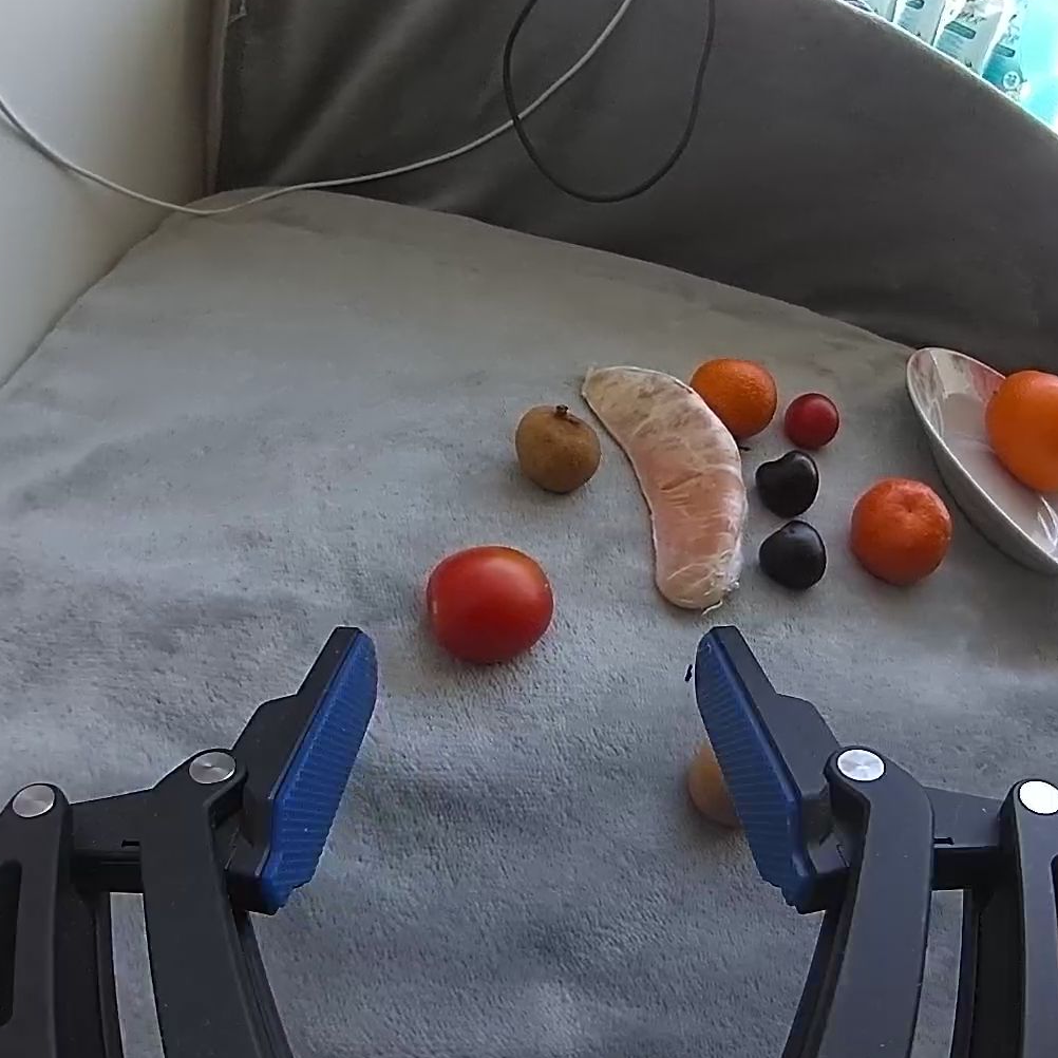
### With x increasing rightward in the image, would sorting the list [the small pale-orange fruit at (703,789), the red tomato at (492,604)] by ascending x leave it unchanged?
No

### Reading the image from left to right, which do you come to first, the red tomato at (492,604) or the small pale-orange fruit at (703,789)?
The red tomato

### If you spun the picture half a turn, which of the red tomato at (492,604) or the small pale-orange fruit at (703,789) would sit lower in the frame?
The red tomato

